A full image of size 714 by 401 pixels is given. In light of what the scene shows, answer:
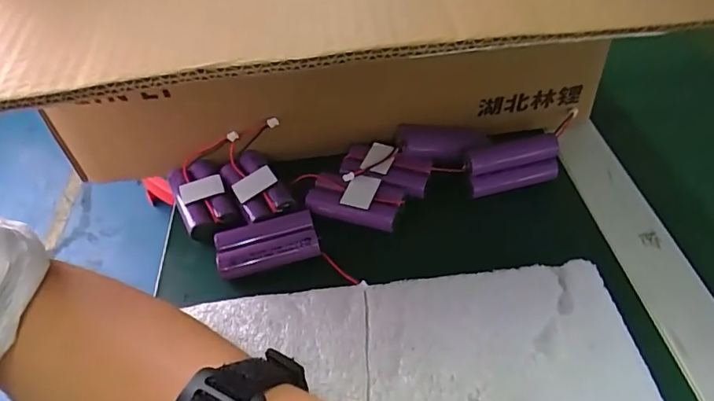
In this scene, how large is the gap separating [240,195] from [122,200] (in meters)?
1.27

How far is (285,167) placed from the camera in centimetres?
40.7

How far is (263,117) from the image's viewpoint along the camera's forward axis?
1.161 feet

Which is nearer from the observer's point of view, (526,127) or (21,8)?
(21,8)

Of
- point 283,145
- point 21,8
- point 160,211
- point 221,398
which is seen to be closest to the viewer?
point 221,398

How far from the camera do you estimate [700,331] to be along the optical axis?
11.10 inches

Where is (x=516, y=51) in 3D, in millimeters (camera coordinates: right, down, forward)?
(106, -99, 327)

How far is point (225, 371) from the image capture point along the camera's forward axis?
20.8cm

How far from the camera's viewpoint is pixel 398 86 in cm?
32.2

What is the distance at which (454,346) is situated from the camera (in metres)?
0.27

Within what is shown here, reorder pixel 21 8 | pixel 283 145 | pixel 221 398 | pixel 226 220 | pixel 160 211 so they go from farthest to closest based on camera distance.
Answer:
pixel 160 211 → pixel 283 145 → pixel 226 220 → pixel 21 8 → pixel 221 398

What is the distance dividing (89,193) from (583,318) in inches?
60.17

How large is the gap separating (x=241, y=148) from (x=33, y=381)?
204mm

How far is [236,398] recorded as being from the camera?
19.8 centimetres

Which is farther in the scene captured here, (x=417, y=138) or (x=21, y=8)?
(x=417, y=138)

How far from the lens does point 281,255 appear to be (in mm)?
319

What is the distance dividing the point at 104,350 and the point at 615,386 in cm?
25.1

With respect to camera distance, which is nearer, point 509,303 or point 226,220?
point 509,303

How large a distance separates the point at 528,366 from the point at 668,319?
0.331 ft

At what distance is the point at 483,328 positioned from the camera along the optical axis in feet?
0.91

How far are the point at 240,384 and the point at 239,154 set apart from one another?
0.711 feet

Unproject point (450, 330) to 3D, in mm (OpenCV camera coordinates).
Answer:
(53, 74, 279)

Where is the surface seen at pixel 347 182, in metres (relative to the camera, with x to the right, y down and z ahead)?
(-0.007, -0.013, 0.353)
